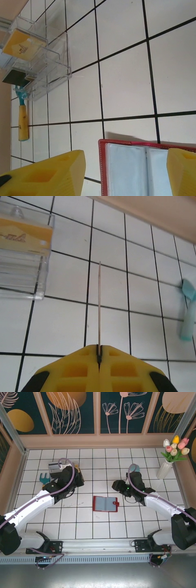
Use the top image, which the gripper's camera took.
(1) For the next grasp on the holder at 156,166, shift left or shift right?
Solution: To bring the tool in line with the holder at 156,166, nudge it right.
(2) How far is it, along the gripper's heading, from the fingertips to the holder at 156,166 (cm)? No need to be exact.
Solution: In the gripper's forward direction, the gap from the tips to the holder at 156,166 measures 7 cm.
